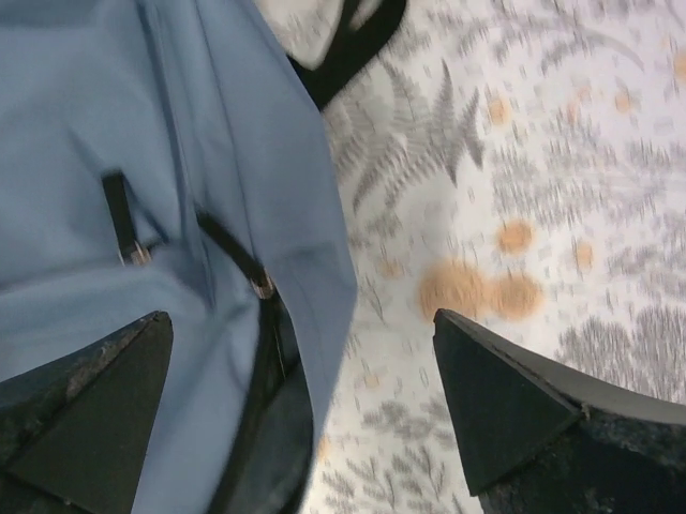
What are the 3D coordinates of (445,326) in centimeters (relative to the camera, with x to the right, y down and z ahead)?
(3.0, 2.1, 14.1)

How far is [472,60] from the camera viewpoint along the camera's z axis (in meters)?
0.303

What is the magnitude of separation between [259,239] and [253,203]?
0.021 m

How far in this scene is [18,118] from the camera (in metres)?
0.240

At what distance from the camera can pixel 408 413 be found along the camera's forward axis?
0.315 metres

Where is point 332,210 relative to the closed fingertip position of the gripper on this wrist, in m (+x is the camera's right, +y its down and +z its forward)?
(0.007, -0.046, 0.114)

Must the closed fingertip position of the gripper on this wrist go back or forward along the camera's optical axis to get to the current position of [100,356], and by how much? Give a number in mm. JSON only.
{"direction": "back", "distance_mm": 50}

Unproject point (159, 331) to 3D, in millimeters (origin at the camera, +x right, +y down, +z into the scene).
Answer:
(-55, 22, 133)

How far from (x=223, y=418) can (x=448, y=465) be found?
15.8cm

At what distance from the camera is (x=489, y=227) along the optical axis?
12.17 inches

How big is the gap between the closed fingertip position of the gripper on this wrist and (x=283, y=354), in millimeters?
123

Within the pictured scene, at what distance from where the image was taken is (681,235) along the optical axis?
1.022 ft

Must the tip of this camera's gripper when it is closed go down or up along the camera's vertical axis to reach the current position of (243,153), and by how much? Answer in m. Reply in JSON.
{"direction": "up", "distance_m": 0.079}

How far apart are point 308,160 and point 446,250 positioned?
111 millimetres

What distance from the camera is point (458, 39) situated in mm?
302

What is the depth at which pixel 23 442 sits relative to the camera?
6.8 centimetres

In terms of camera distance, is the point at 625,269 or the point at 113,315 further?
the point at 625,269

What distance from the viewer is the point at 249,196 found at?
0.263 meters

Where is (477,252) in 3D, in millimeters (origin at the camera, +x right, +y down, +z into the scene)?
(87, -3, 310)

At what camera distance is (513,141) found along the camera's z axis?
30.7 cm

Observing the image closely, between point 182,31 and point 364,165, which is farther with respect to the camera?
point 364,165

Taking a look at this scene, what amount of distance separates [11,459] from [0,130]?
245 mm

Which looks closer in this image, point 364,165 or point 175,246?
point 175,246

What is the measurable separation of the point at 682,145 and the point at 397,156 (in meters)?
0.178

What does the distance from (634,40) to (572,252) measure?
13.7cm
